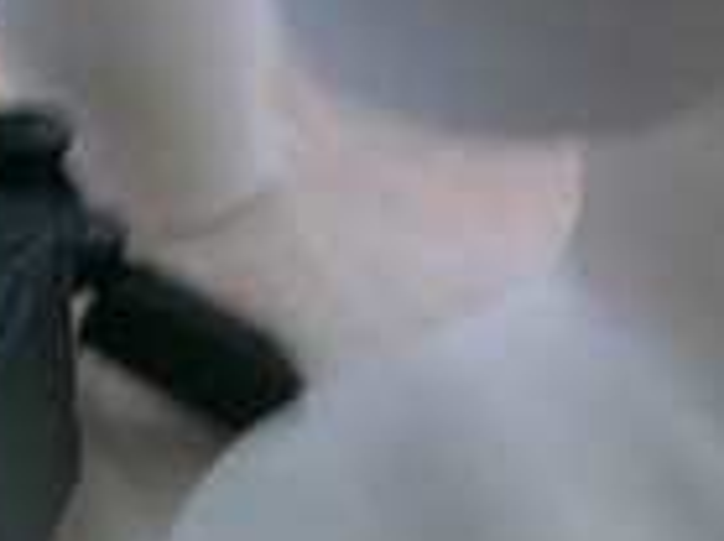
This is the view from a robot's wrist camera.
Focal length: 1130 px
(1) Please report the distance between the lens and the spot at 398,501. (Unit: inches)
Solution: 8.4 in from the camera.
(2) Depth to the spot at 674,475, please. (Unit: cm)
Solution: Roughly 21.3 cm from the viewpoint.
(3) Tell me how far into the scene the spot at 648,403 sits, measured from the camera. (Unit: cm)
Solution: That's 22.5 cm.
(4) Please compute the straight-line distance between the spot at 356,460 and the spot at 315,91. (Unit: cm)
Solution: About 13.1 cm apart.
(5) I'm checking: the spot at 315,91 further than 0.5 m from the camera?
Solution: no
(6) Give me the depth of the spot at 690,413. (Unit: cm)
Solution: That's 22.2 cm.
